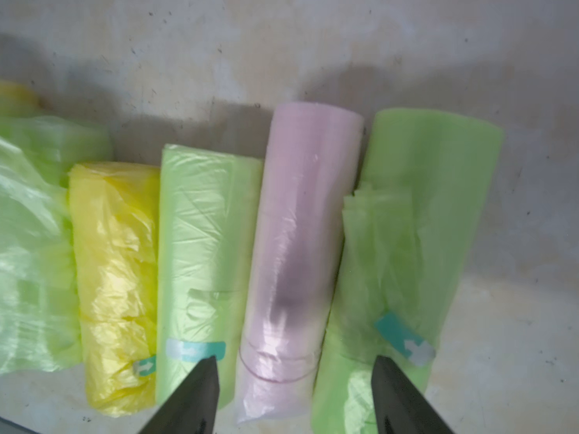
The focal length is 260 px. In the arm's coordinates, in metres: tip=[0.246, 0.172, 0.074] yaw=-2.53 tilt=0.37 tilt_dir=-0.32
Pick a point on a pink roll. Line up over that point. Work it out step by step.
Pink roll: pixel (297, 230)
Spot straight below the gripper: (311, 325)
Offset right in the image ≈ -0.006 m
Offset up in the image ≈ 0.042 m
Image right, in the arm's axes = (cos(yaw), sin(yaw)) = (cos(-2.53), sin(-2.53)) = (-0.819, -0.574)
Image up, in the arm's axes = (-sin(yaw), cos(yaw)) = (0.574, -0.819)
Move = offset right · image right + offset up · image up = -0.006 · (-0.819, -0.574) + 0.042 · (0.574, -0.819) = (0.029, -0.031) m
Goal = tip + move = (0.246, 0.172) + (0.029, -0.031) = (0.275, 0.141) m
Distance to move = √(0.029² + (-0.031)²) = 0.042 m
Lined up before the move (within 0.02 m)? 0.042 ≥ 0.02, so no
